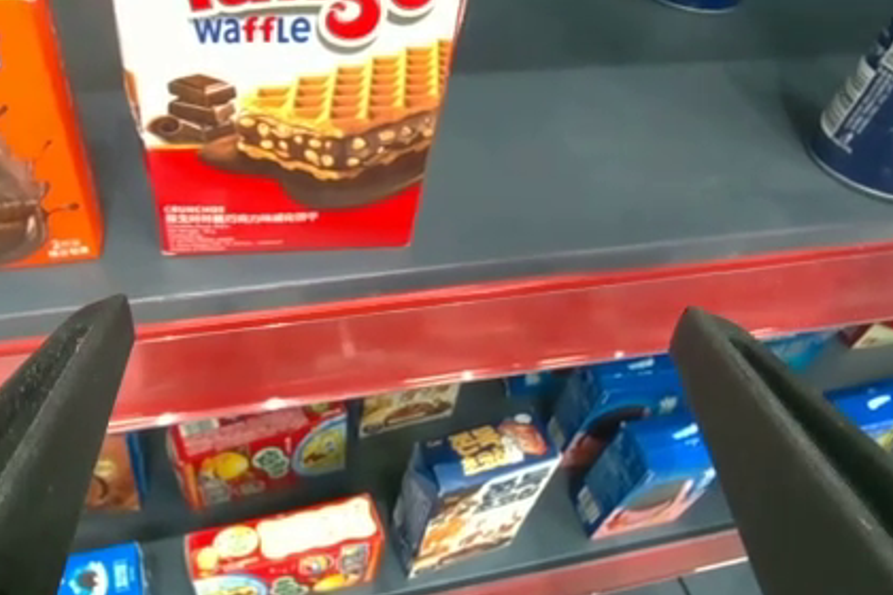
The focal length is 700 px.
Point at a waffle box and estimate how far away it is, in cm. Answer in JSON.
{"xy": [288, 66], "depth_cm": 20.4}
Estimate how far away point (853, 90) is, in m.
0.321
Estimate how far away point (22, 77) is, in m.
0.191
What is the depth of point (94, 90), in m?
0.311
